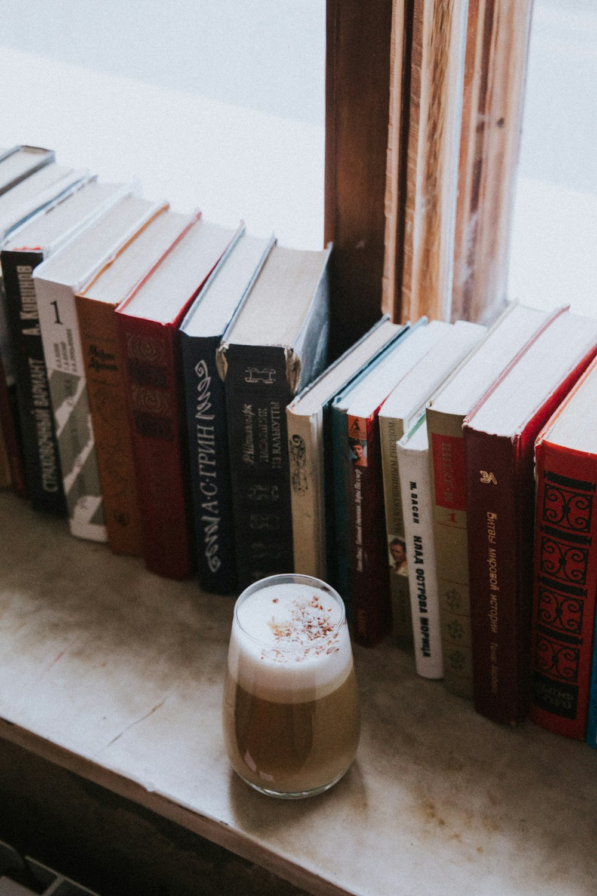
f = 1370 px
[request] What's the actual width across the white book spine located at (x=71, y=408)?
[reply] 2.5 centimetres
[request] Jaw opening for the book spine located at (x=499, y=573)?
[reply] 3.7 centimetres
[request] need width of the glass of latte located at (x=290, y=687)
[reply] 7.5 centimetres
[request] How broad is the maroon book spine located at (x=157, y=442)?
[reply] 3.5 centimetres
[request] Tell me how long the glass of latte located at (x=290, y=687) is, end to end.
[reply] 12.8 centimetres
